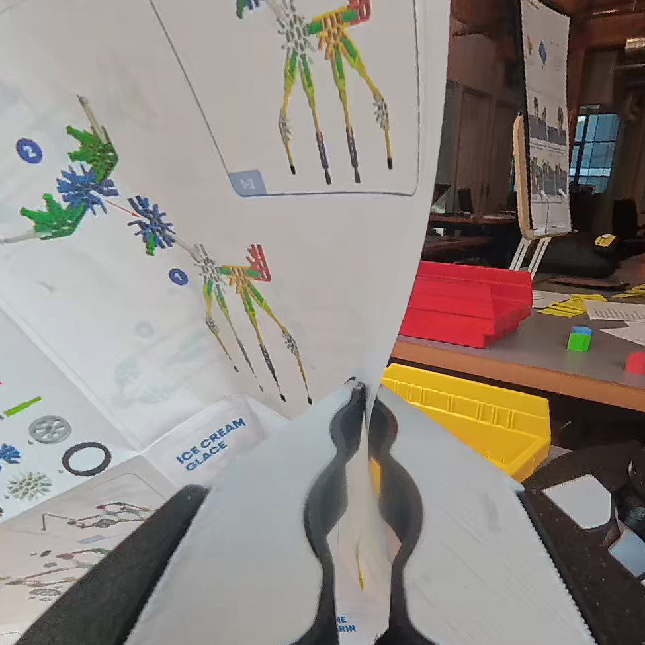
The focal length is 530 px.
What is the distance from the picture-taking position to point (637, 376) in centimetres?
70.8

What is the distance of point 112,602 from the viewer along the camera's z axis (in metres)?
0.071

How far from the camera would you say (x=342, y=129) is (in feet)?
0.424

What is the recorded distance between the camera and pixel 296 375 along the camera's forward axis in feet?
0.560

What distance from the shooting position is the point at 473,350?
2.729 feet

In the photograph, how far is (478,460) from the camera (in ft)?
0.323

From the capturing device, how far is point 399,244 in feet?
0.411
